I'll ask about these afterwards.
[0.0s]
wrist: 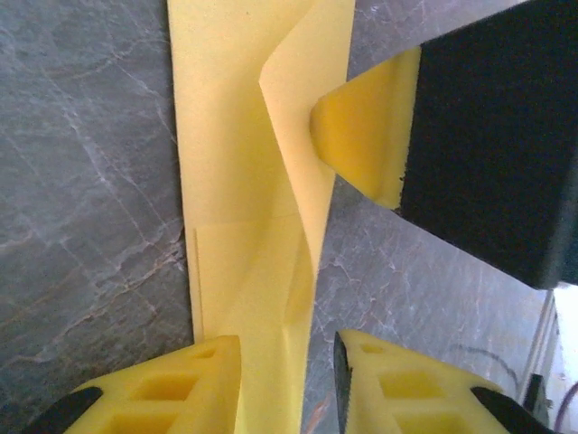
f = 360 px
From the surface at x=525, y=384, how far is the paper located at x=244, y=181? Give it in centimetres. They're about 44.8 centimeters apart.
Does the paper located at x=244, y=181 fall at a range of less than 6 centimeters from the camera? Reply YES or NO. NO
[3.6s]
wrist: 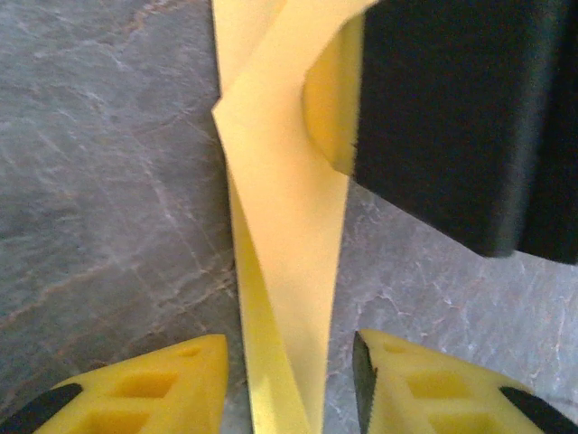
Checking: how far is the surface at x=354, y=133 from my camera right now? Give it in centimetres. Its depth is about 8.1 centimeters.
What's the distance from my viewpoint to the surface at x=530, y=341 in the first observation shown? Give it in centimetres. 42.8 centimeters, roughly.
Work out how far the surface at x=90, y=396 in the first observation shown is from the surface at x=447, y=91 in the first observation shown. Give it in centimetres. About 8.8 centimeters apart.
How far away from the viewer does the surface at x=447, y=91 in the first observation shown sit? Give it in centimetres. Depth: 7.0 centimeters.
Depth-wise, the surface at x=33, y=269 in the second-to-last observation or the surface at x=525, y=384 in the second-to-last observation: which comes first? The surface at x=33, y=269 in the second-to-last observation, it seems.
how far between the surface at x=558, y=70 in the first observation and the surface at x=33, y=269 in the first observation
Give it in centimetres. I get 10.5 centimeters.
